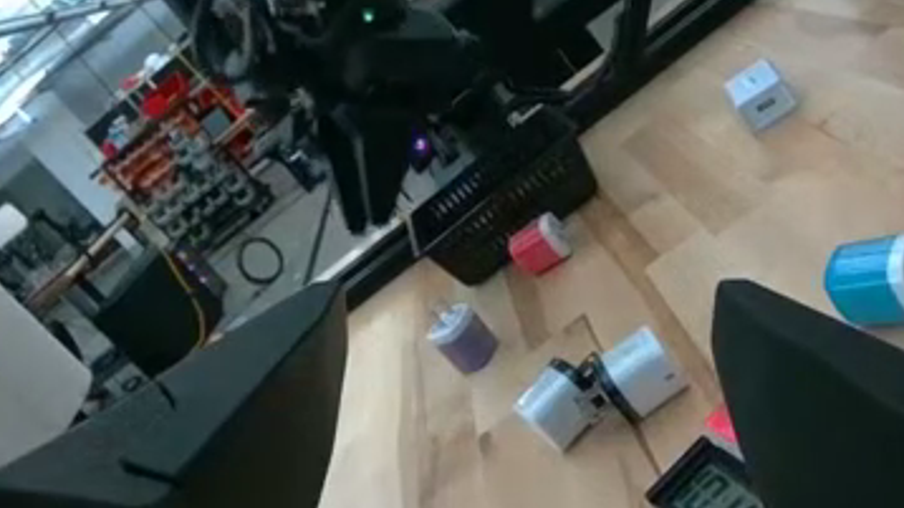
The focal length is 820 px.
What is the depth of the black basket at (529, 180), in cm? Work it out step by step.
Actual size ≈ 13.9 cm
Edge pixels: (434, 259), (577, 143)
Size in pixels = √((577 - 434)² + (259 - 143)²) = 184 px
Distance = focal length · actual size / size in pixels = 820 · 13.9 / 184 = 61.9 cm
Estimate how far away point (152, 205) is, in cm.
411.3
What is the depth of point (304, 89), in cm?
52.5
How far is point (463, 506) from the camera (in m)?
0.420
